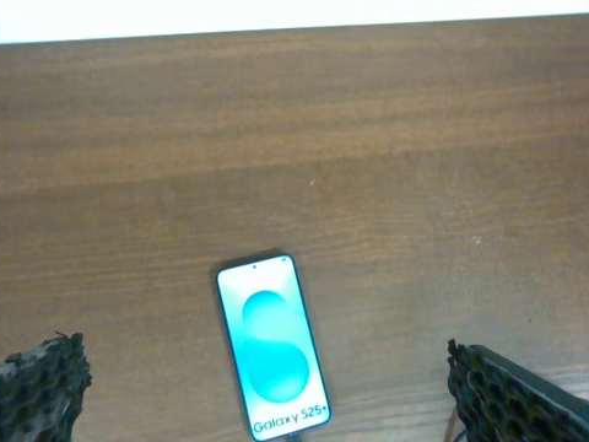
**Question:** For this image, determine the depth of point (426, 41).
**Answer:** 17.7 inches.

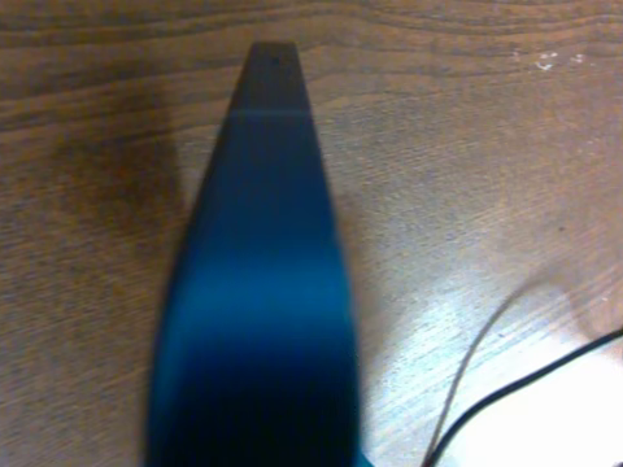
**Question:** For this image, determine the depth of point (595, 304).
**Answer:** 12.1 inches.

